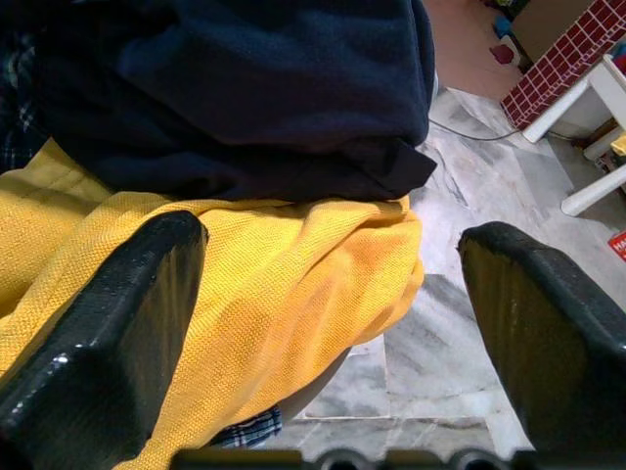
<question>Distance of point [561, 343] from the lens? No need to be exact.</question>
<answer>6 centimetres.</answer>
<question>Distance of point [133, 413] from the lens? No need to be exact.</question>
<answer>7 centimetres.</answer>
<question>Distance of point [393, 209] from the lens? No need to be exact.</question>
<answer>21 centimetres.</answer>
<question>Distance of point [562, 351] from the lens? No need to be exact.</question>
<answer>6 centimetres.</answer>
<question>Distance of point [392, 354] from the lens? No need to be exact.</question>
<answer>94 centimetres.</answer>
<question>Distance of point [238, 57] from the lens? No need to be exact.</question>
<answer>13 centimetres.</answer>
